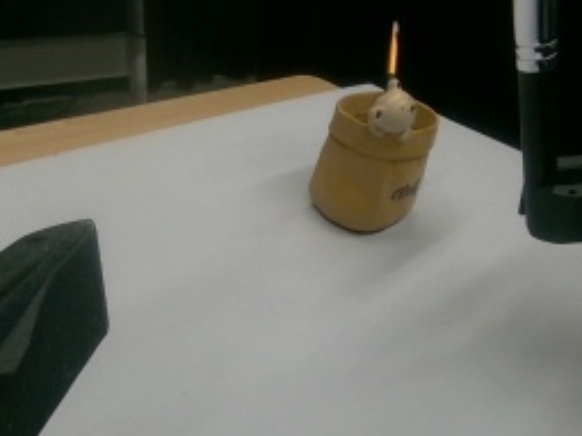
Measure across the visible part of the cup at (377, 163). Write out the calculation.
Actual size ≈ 7.5 cm
Edge pixels: (324, 146), (423, 179)
Size in pixels = √((423 - 324)² + (179 - 146)²) = 104 px
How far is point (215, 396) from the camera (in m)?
0.23
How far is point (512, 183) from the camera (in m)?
0.45
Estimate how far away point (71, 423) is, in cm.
20.7
